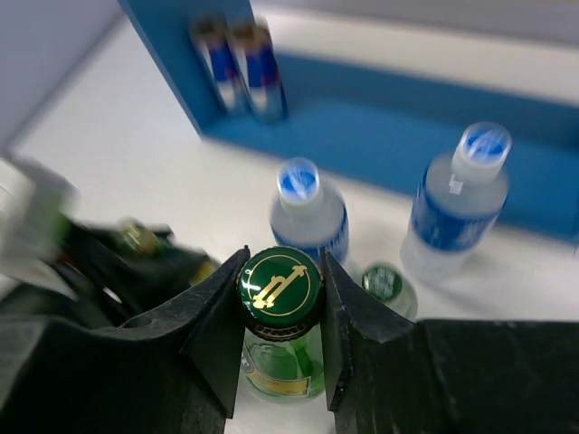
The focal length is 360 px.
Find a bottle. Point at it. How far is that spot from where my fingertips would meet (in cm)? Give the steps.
Where the fingertips would meet: pixel (284, 259), depth: about 14.9 cm
Bottle: pixel (463, 189), depth: about 24.8 cm
Ahead = object depth - fingertip depth = 24.8 - 14.9 = 9.9 cm
Right of the fingertips: about 12.2 cm
Down from the fingertips: about -3.6 cm
Total distance = sqrt(ahead^2 + right^2 + down^2) = sqrt(9.9^2 + 12.2^2 + (-3.6)^2) = 16.1 cm
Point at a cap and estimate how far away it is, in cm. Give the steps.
Location: (483, 148)
Edges: (459, 141), (503, 162)
Apparent size = sqrt((503 - 459)^2 + (162 - 141)^2) = 49 px
True size: about 2.9 cm
Depth = focal length * true size / apparent size = 360 * 2.9 / 49 = 21.3 cm
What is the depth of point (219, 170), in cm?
51.1
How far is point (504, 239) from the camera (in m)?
0.405
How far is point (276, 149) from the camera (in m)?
0.499
